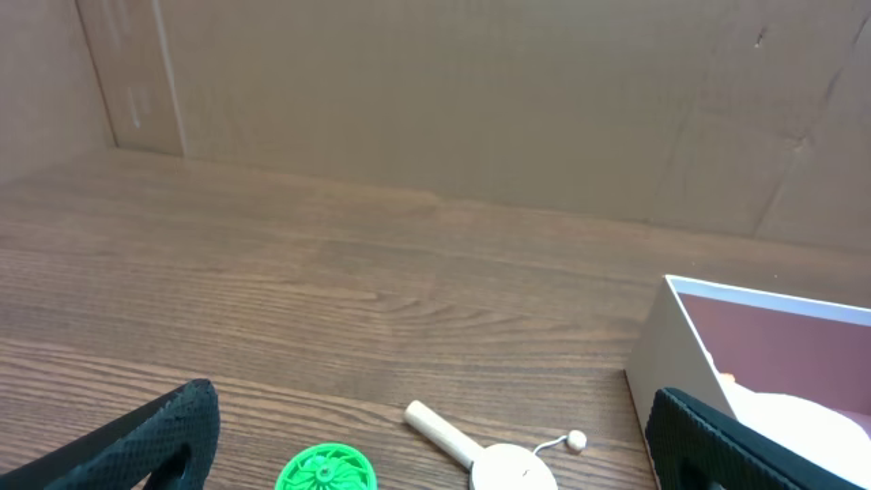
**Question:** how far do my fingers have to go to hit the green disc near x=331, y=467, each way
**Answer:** 55mm left, 135mm down and 86mm forward in the hand's frame.

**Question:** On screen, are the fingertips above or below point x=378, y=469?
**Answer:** In the 2D image, the fingertips are above point x=378, y=469.

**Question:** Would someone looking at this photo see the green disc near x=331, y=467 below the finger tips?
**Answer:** Yes.

